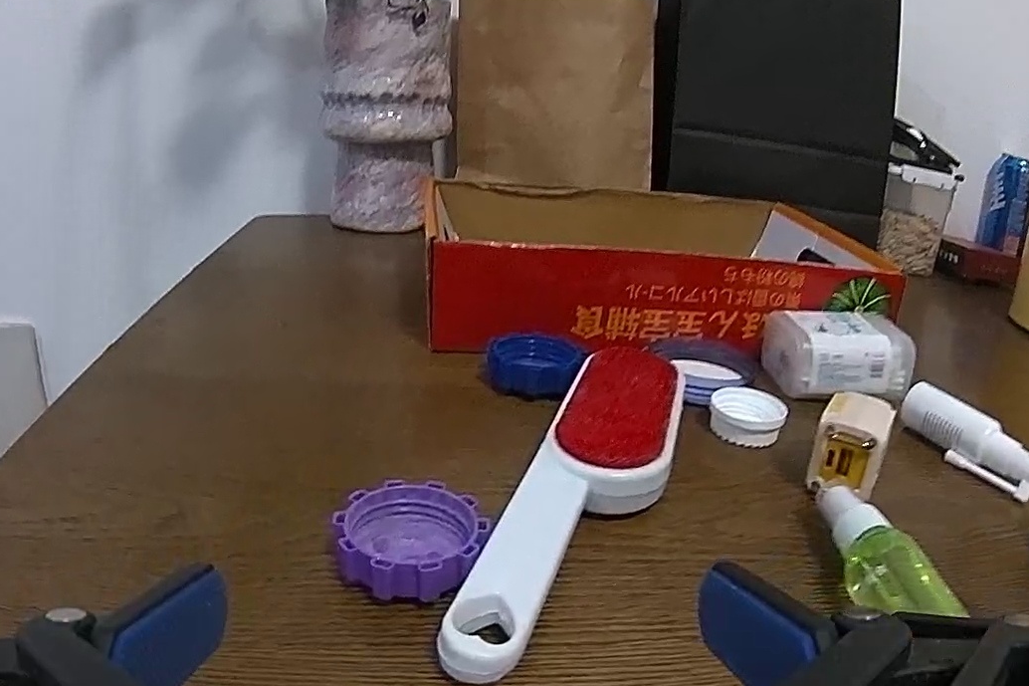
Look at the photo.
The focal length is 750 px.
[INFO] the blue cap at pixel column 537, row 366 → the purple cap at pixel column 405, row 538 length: 15.4 centimeters
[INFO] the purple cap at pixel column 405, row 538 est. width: 5.1 centimeters
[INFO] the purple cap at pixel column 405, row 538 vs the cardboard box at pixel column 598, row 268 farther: The cardboard box
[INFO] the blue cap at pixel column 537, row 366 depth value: 38.9 centimeters
